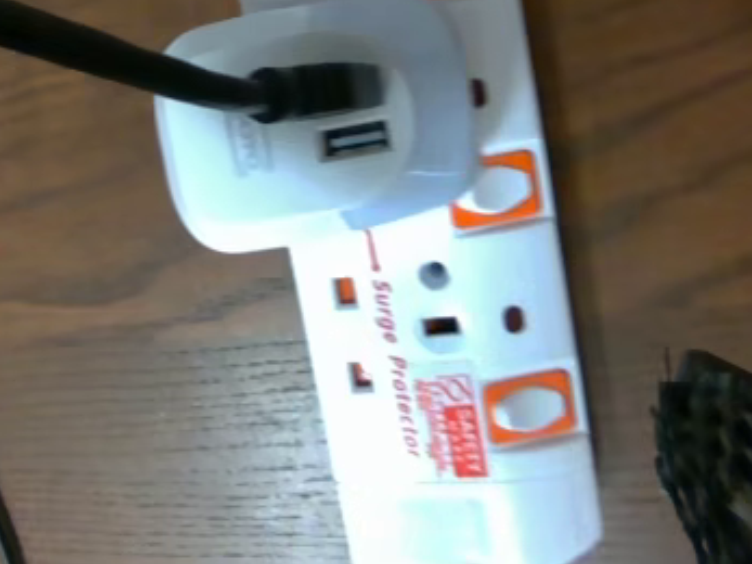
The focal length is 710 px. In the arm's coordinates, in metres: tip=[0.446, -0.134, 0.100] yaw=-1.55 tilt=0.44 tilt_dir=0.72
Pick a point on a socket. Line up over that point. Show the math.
Socket: at (434, 332)
Where the gripper would land: (385, 291)
Offset right in the picture ~ 0.012 m
Offset up in the picture ~ -0.010 m
Picture right, in the arm's axes = (cos(yaw), sin(yaw)) = (cos(-1.55), sin(-1.55)) = (0.021, -1.000)
Picture up, in the arm's axes = (-sin(yaw), cos(yaw)) = (1.000, 0.021)
Move = offset right * picture right + offset up * picture up = 0.012 * (0.021, -1.000) + (-0.010) * (1.000, 0.021) = (-0.010, -0.012) m
New position = tip + move = (0.446, -0.134) + (-0.010, -0.012) = (0.436, -0.146) m
Length of the move = sqrt((-0.010)**2 + (-0.012)**2) = 0.016 m
Already lined up (within 0.02 m)? 0.016 < 0.02, so yes
